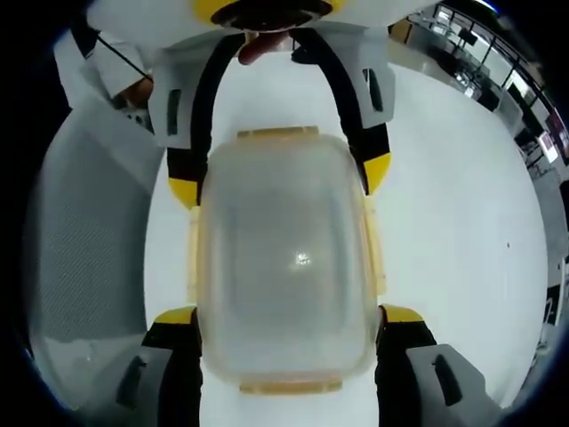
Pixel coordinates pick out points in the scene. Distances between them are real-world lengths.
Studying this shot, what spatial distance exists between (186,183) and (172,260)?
109 mm

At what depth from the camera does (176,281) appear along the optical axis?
0.169 meters

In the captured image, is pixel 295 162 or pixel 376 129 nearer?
pixel 376 129

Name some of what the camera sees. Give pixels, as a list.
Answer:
- container [284, 267]
- chair [84, 240]

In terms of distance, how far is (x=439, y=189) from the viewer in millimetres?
196

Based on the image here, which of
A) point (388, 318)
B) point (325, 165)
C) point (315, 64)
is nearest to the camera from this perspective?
point (388, 318)

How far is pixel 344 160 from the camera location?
152 millimetres

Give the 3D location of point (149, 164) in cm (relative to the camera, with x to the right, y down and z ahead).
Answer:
(-20.7, -8.3, 22.2)

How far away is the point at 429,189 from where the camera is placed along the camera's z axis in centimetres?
19.6

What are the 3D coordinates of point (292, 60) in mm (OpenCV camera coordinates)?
(13, -336, 294)

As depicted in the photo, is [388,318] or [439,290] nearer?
[388,318]

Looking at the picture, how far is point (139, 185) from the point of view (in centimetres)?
20.9

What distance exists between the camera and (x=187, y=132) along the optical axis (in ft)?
0.264

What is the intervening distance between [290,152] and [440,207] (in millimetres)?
206

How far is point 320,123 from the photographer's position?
228 millimetres

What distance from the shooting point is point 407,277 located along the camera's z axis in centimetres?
16.4

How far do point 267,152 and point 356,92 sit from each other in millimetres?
95

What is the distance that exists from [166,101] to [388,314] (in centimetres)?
15.7
